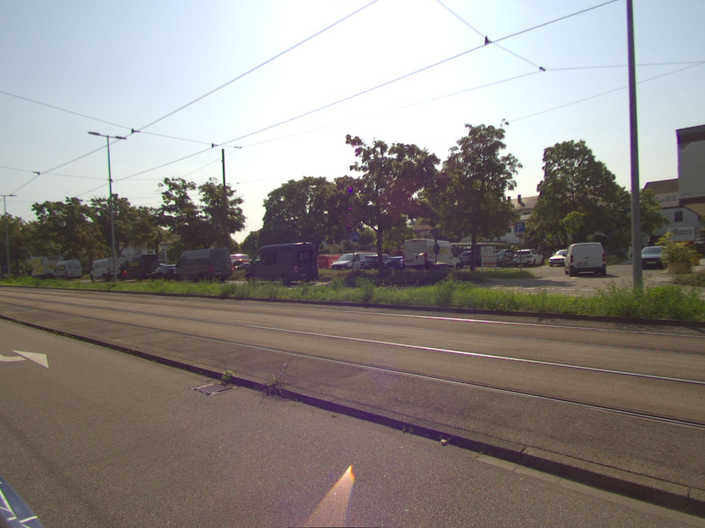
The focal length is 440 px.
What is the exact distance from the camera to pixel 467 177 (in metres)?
28.8

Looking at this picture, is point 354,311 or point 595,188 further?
point 595,188

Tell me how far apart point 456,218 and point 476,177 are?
286 cm

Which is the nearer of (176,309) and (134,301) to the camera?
(176,309)

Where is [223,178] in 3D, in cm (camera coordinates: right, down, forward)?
(-1107, -714, 3742)

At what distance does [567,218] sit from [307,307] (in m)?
42.7

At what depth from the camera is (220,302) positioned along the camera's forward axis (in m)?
18.1

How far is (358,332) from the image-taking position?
9.37 m

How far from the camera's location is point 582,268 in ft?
78.4

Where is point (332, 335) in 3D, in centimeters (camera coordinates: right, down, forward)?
(-43, 146, 918)

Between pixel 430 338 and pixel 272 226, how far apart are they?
5742 centimetres

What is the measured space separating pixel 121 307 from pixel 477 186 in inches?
905

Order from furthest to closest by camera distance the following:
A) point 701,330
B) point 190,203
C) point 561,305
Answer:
point 190,203 > point 561,305 > point 701,330

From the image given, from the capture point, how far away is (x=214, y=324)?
1179 centimetres

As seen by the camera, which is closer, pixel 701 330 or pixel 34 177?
pixel 701 330

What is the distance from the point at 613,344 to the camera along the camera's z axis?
7193mm

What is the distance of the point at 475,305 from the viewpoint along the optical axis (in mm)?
11048

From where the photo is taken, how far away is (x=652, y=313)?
873 cm

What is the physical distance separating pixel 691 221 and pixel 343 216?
61670 mm

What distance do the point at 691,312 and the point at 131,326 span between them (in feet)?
43.4

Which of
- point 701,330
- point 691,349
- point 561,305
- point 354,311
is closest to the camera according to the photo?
point 691,349

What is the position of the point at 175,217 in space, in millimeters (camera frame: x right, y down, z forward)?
(-16793, -4270, 41123)

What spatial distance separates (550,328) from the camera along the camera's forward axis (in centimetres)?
893
